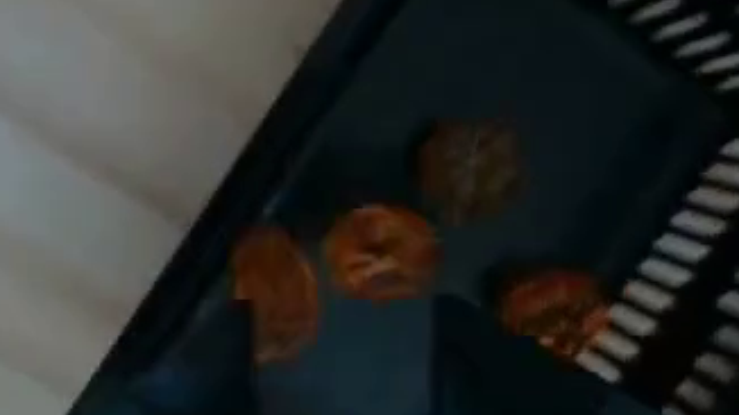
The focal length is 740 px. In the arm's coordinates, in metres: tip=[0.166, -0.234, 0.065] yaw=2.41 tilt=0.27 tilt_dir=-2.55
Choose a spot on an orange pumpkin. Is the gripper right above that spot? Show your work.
Orange pumpkin: pixel (381, 246)
Going straight down, the gripper lands at: (296, 260)
Error right in the picture ≈ 0.022 m
Error up in the picture ≈ 0.002 m
Picture right, in the arm's axes = (cos(yaw), sin(yaw)) = (cos(2.41), sin(2.41)) = (-0.744, 0.668)
Picture up, in the arm's axes = (-sin(yaw), cos(yaw)) = (-0.668, -0.744)
Move = error right × picture right + error up × picture up = 0.022 × (-0.744, 0.668) + 0.002 × (-0.668, -0.744) = (-0.018, 0.013) m
Goal = tip + move = (0.166, -0.234) + (-0.018, 0.013) = (0.148, -0.221) m
Length of the move = √((-0.018)² + 0.013²) = 0.022 m
Lined up (within 0.02 m)? 0.022 ≥ 0.02, so no
